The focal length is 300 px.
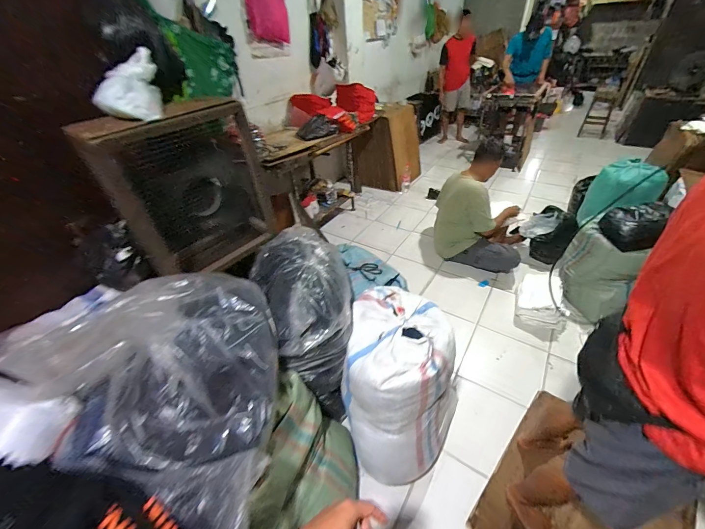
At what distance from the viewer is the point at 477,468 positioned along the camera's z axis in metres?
1.281

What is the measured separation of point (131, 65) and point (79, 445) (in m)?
1.035

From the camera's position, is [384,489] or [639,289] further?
[384,489]

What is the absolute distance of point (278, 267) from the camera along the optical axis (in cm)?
112.5

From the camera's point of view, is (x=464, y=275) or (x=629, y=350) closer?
(x=629, y=350)

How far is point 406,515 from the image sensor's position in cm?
118.7

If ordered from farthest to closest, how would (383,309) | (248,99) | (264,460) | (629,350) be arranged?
(248,99) > (383,309) > (264,460) > (629,350)

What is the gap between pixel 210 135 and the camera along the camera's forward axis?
1.044 meters

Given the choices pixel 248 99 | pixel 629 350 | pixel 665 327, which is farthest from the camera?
pixel 248 99

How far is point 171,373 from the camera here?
0.715m

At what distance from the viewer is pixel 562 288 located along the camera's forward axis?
74.43 inches

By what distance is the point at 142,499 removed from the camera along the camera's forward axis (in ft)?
1.672

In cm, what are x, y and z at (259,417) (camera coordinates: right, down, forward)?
(-23.0, 38.0, 73.4)

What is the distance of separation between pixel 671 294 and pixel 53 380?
56.92 inches

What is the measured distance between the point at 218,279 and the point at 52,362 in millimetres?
468

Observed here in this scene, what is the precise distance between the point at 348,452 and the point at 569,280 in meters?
1.711

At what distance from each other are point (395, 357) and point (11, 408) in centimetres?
104.0

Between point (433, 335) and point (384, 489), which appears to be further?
point (384, 489)

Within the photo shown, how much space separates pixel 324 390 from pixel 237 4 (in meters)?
2.573

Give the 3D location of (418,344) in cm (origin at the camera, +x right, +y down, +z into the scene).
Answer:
(23.3, 28.3, 104.9)

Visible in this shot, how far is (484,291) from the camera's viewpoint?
2106 mm

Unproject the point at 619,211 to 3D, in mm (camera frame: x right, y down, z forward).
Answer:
(1505, -295, 1667)

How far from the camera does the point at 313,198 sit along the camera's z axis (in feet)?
8.760
